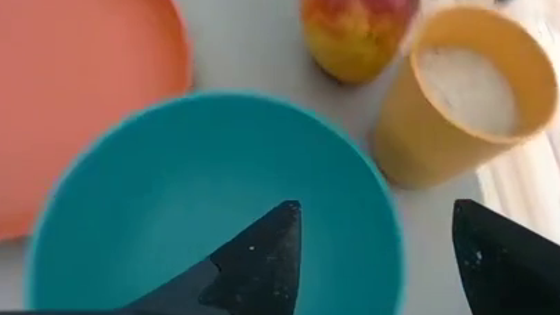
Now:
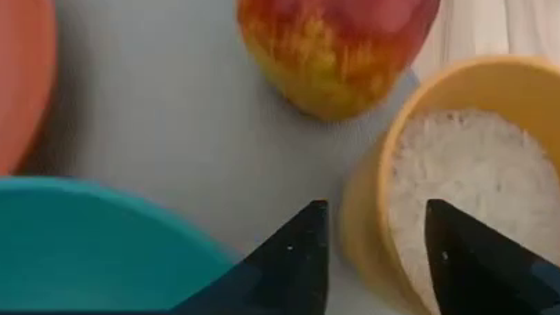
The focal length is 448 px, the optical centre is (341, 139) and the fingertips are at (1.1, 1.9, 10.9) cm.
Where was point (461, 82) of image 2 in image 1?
[443, 24]
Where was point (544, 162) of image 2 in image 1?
[497, 70]
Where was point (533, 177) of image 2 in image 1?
[489, 79]
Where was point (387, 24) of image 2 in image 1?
[396, 2]
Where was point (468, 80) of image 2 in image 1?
[446, 22]
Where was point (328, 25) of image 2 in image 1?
[364, 7]
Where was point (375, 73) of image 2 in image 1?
[390, 36]
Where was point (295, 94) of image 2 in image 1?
[337, 64]
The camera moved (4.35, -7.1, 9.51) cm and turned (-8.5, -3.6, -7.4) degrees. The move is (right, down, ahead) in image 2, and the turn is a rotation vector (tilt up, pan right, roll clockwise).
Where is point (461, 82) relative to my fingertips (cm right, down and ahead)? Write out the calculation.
Same point in image 1: (443, 24)
Lens distortion: small
With the camera's turn undone = (443, 24) rotated by (8.5, 3.6, 7.4) degrees = (498, -36)
Shift in y = -36 - 82 = -118 px
Pixels from centre = -36 - 139 = -175 px
Depth = (focal length * move down - pixels from centre * move ahead) / shift = (448 * (-7.1) - (-175) * 9.51) / (-118) = (-3180.8 - (-1664.25)) / (-118) = -1516.55 / (-118) = 12.9 cm
Right of the camera = (x - centre x) * depth / focal length = (461 - 341) * 12.9 / 448 = 3.5 cm
Down from the camera = (y - centre y) * depth / focal length = (82 - 139) * 12.9 / 448 = -1.6 cm
Offset = (right, down, depth) - fingertips = (3.5, -1.6, 12.9) - (1.1, 1.9, 10.9) = (2.4, -3.5, 2.0) cm
If I closed now, would that point be between the fingertips? no
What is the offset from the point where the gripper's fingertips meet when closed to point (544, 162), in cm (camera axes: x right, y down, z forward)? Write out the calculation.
Same point in image 1: (497, 70)
Lens distortion: small
With the camera's turn undone = (497, 70) rotated by (8.5, 3.6, 7.4) degrees = (547, 21)
Shift in y = 21 - 162 = -141 px
Pixels from centre = 21 - 139 = -118 px
Depth = (focal length * move down - pixels from centre * move ahead) / shift = (448 * (-7.1) - (-118) * 9.51) / (-141) = (-3180.8 - (-1122.18)) / (-141) = -2058.62 / (-141) = 14.6 cm
Right of the camera = (x - centre x) * depth / focal length = (544 - 341) * 14.6 / 448 = 6.6 cm
Down from the camera = (y - centre y) * depth / focal length = (162 - 139) * 14.6 / 448 = 0.7 cm
Offset = (right, down, depth) - fingertips = (6.6, 0.7, 14.6) - (1.1, 1.9, 10.9) = (5.5, -1.2, 3.7) cm
If I closed now, would that point be between the fingertips? no
